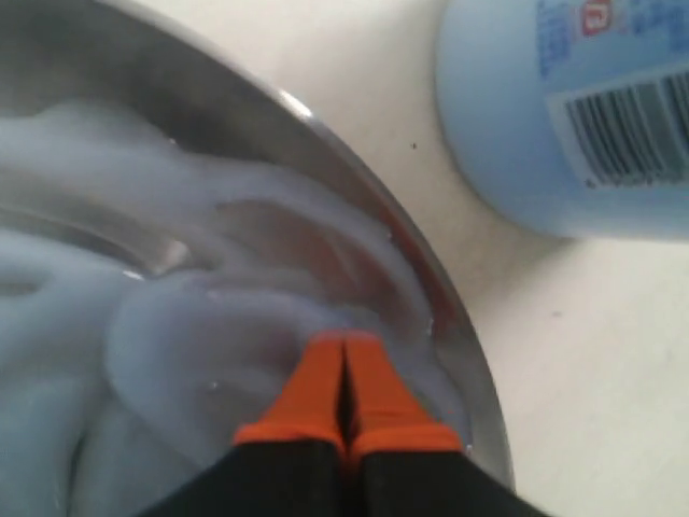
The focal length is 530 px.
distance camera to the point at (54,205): 4.1 inches.
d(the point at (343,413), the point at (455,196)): 2.6 inches.
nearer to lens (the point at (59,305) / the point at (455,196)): The point at (59,305).
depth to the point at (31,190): 4.0 inches.
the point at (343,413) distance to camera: 4.1 inches.
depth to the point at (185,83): 4.4 inches.
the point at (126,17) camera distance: 4.2 inches.
